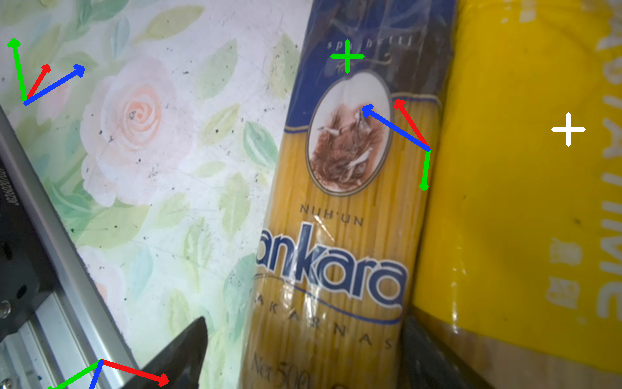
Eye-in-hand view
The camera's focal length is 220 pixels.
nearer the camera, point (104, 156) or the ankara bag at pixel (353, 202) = The ankara bag at pixel (353, 202)
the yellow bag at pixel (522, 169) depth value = 3.3 in
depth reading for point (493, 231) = 3.3 in
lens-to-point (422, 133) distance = 3.8 in
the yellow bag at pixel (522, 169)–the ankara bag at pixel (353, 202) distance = 2.6 in
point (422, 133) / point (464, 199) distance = 1.2 in
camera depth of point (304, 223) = 3.8 in
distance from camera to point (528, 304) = 3.0 in
